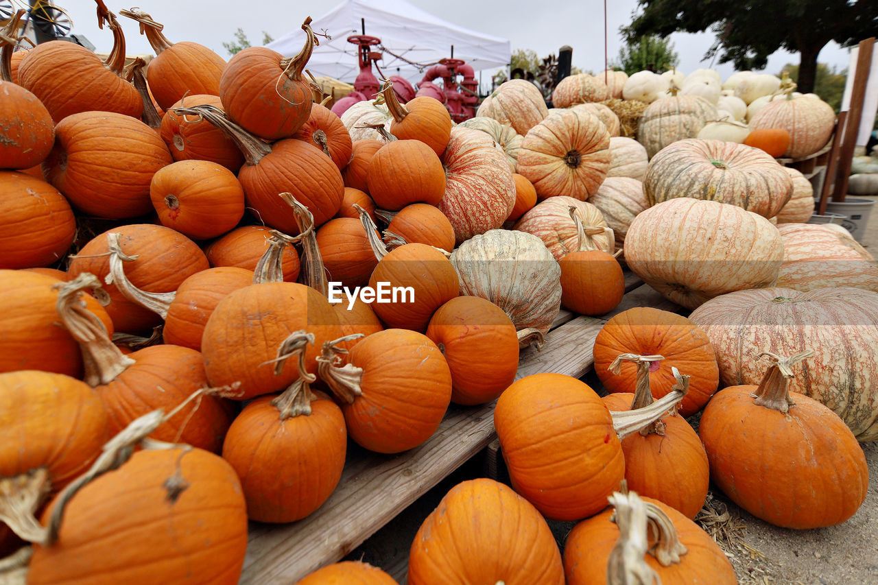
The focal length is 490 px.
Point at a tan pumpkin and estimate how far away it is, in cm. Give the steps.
Pixel: (699, 252)
Edge pixels: (625, 245), (781, 254)
Size in pixels = sqrt((781 - 625)**2 + (254 - 245)**2) = 156 px
Actual size ~ 40.5 cm
Distance = focal length * actual size / size in pixels = 490 * 40.5 / 156 = 127.2 cm
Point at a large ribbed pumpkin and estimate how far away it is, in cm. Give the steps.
Pixel: (156, 516)
Edge pixels: (33, 557), (243, 500)
Size in pixels = sqrt((243 - 33)**2 + (557 - 500)**2) = 218 px
Actual size ~ 22.2 cm
Distance = focal length * actual size / size in pixels = 490 * 22.2 / 218 = 49.9 cm
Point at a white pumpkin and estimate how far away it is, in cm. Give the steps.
Pixel: (724, 132)
Edge pixels: (699, 132), (749, 132)
Size in pixels = 749 - 699 = 50 px
Actual size ~ 23.2 cm
Distance = focal length * actual size / size in pixels = 490 * 23.2 / 50 = 227.4 cm
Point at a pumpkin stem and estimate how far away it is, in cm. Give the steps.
Pixel: (90, 333)
Edge pixels: (68, 282), (110, 381)
Size in pixels = sqrt((110 - 68)**2 + (381 - 282)**2) = 108 px
Actual size ~ 13.7 cm
Distance = focal length * actual size / size in pixels = 490 * 13.7 / 108 = 62.2 cm
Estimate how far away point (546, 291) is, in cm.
110.9
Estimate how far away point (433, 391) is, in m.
0.75
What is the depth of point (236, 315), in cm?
67.0
